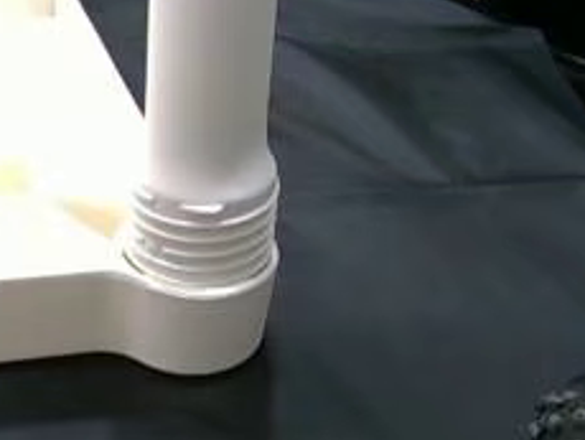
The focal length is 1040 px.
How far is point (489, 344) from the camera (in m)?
0.34
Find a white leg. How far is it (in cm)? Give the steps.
Pixel: (204, 204)
Edges: (151, 15), (273, 21)
Apparent size = sqrt((273 - 151)**2 + (21 - 15)**2) = 122 px
True size ~ 3.3 cm
Distance from the camera = focal length * true size / apparent size = 1040 * 3.3 / 122 = 28.1 cm
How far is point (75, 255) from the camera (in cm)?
33.0
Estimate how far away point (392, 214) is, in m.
0.40
